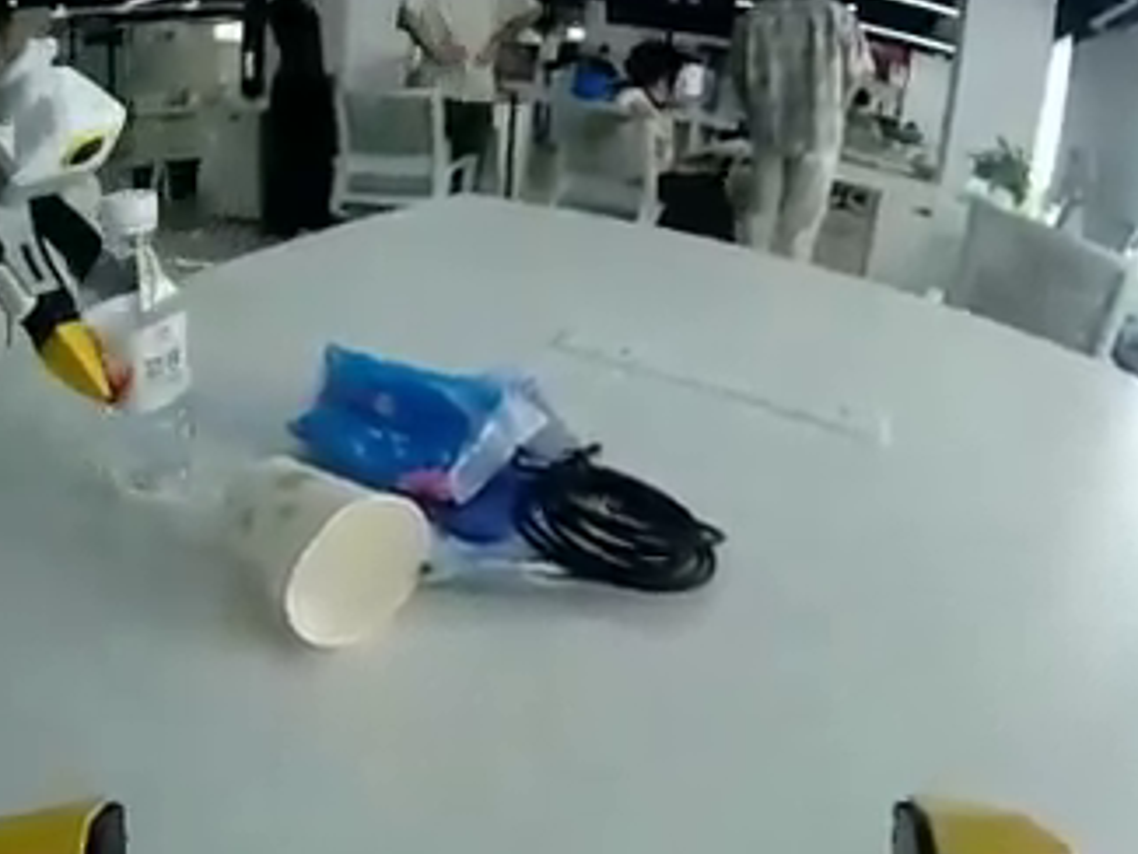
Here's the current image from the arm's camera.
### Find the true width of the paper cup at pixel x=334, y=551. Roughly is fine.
Approx. 9 cm

